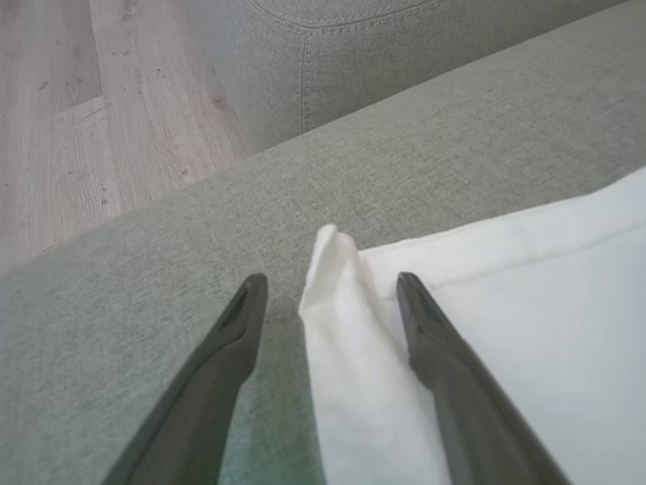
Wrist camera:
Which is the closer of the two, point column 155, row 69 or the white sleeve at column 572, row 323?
The white sleeve at column 572, row 323.
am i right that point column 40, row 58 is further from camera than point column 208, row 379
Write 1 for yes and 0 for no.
1
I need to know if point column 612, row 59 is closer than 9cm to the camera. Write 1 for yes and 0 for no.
0
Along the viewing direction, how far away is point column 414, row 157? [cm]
~14.0cm.
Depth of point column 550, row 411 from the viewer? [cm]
~8.1cm.
